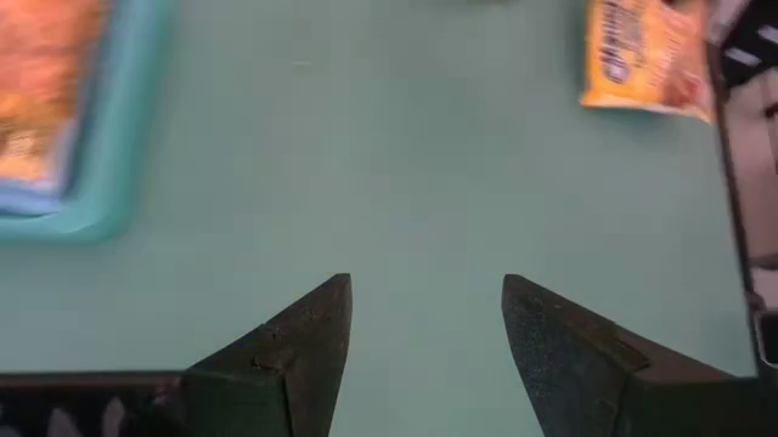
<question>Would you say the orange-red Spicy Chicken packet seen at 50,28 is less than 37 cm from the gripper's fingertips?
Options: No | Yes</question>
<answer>Yes</answer>
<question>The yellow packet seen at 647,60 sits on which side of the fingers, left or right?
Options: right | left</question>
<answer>right</answer>
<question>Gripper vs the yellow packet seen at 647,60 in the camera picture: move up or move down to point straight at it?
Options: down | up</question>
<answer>up</answer>
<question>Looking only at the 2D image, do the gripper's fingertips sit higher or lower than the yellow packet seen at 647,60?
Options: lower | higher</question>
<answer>lower</answer>
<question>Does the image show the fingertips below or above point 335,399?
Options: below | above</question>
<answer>above</answer>
